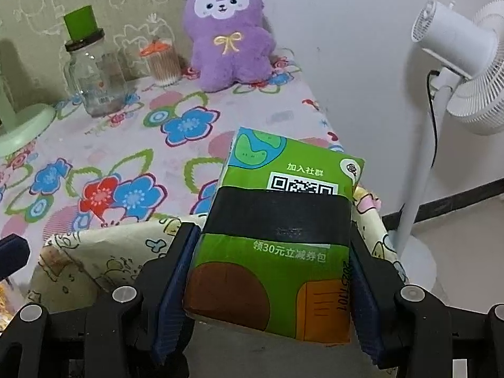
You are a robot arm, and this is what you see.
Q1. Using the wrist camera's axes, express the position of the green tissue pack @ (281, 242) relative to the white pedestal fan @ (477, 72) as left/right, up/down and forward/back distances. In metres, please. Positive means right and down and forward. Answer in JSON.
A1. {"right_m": -0.386, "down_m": 0.170, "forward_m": -0.409}

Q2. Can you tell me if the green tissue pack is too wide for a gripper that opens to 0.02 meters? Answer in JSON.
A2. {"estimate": true}

